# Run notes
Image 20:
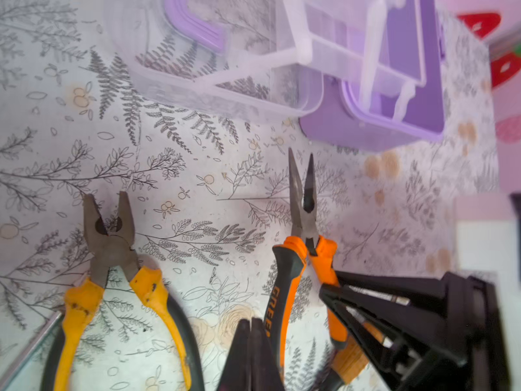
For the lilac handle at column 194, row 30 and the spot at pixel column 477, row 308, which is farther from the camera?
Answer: lilac handle at column 194, row 30
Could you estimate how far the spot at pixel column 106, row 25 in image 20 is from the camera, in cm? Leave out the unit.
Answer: 17.3
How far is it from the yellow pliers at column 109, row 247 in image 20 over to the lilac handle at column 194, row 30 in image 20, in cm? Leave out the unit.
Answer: 18.3
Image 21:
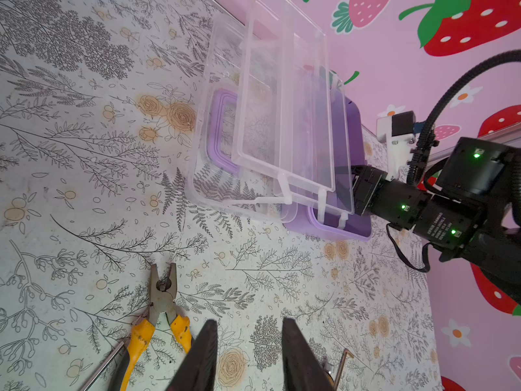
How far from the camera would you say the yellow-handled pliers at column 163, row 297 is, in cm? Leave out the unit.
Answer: 22.4
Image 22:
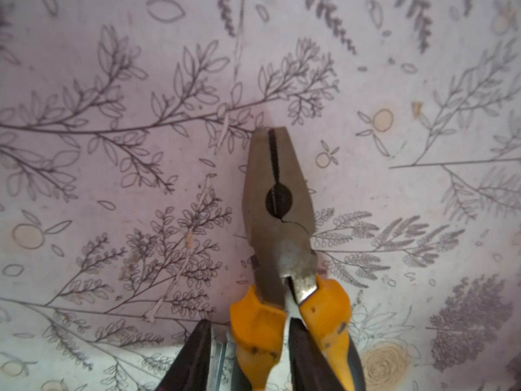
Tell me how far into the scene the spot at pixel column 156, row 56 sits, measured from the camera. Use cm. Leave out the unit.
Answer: 6.8
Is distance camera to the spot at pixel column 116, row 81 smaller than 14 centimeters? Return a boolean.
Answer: True
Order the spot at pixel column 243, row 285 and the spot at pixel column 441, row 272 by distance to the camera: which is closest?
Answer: spot at pixel column 243, row 285
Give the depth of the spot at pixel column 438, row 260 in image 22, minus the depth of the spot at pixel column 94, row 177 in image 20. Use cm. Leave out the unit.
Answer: -4.2
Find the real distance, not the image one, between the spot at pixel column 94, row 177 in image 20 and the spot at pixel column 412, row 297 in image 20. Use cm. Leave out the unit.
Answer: 24.6
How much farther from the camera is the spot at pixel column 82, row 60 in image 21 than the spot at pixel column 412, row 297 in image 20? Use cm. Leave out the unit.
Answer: 9.3
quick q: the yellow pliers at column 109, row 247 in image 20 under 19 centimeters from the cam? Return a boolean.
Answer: True
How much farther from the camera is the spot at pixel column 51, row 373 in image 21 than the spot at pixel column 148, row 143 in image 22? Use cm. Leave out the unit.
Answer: 10.1
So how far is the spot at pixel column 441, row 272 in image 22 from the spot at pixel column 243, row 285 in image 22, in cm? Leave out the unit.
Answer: 10.5
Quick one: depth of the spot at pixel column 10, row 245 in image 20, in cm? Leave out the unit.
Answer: 13.1
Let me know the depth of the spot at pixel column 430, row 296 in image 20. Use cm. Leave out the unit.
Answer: 15.3
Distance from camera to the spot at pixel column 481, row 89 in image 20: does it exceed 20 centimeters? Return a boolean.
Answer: True
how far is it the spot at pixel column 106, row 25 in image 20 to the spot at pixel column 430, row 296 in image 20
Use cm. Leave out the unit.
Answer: 30.6
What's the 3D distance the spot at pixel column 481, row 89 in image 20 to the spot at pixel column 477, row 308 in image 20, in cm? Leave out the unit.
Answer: 56.9
